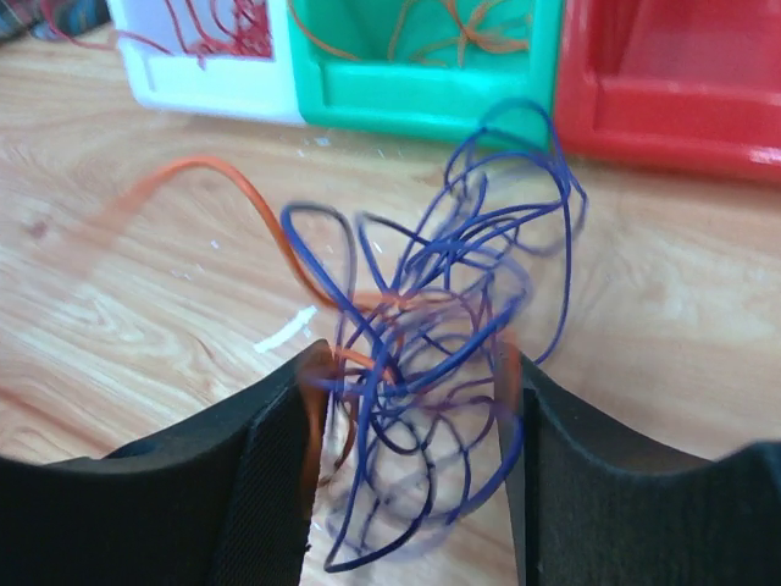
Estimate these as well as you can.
How far are the tips of the gripper jaws from the red bin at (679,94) (inches)? 5.0 inches
